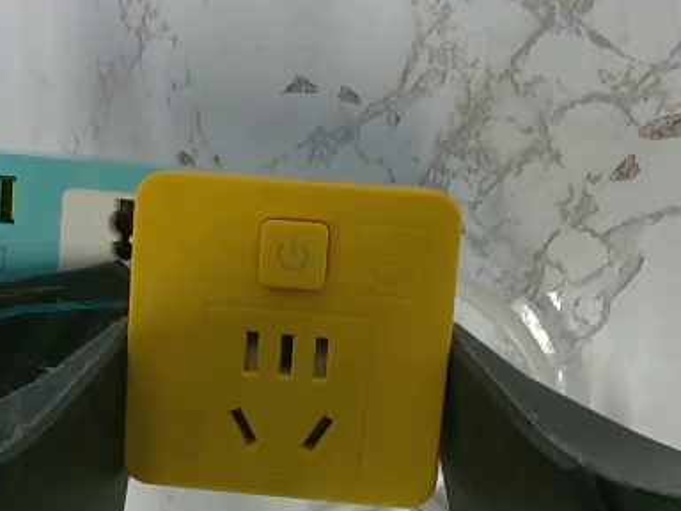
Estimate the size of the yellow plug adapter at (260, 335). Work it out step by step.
Physical size ≈ 5.7 cm
Edges: (130, 325), (448, 350)
Size in the image = √((448 - 130)² + (350 - 325)²) = 319 px
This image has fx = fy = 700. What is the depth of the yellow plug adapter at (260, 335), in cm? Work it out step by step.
Distance = focal length × physical size / size in the image = 700 × 5.7 / 319 = 12.5 cm
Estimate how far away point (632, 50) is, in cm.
18.9
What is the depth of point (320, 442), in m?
0.123
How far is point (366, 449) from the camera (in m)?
0.123
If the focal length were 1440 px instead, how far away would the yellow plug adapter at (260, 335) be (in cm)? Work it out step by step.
Distance = focal length × physical size / size in the image = 1440 × 5.7 / 319 = 25.7 cm
